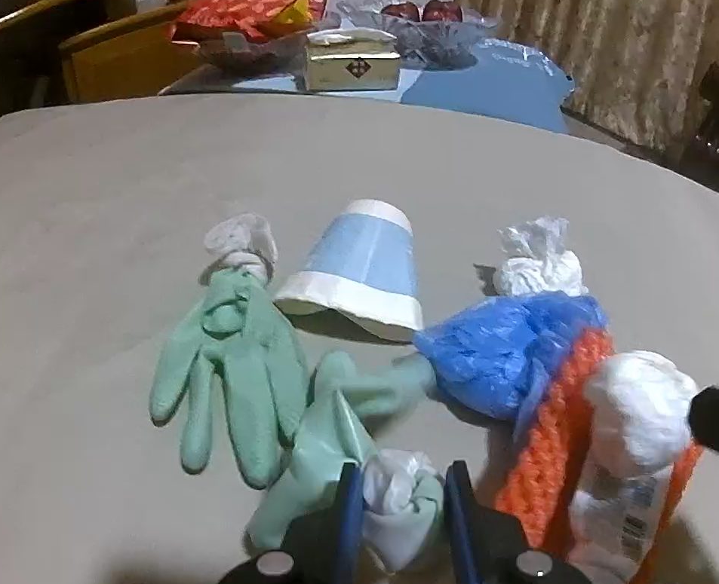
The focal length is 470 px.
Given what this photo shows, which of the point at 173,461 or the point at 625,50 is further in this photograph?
the point at 625,50

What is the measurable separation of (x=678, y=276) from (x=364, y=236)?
26.7 centimetres

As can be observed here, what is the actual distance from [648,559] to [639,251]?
272 mm

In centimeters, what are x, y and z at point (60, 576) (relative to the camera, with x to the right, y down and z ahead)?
(-14.7, 12.4, 15.5)

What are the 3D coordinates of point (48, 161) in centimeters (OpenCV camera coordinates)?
(-38.6, -17.7, 46.8)

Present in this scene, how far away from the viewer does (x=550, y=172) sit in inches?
16.72

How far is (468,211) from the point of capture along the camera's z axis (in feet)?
1.190

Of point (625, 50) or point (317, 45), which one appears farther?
point (625, 50)

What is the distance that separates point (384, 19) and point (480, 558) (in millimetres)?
718

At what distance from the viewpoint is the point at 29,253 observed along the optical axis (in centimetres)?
33.2

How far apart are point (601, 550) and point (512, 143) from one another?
16.82 inches

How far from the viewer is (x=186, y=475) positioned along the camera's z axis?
0.199 metres

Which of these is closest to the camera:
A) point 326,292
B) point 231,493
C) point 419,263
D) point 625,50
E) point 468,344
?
point 231,493

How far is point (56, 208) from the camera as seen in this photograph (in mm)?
381

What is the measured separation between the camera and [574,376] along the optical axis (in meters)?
0.194

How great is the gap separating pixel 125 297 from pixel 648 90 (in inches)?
90.04

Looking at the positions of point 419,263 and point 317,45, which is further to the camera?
point 317,45

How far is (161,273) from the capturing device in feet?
0.999

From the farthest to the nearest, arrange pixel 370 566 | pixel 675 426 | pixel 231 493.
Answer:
pixel 231 493 → pixel 370 566 → pixel 675 426

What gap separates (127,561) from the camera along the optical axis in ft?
0.542

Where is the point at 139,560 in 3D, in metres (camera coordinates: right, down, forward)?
(-0.103, 0.115, 0.166)

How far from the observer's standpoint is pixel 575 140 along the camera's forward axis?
1.619 feet

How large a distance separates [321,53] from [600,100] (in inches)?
77.44
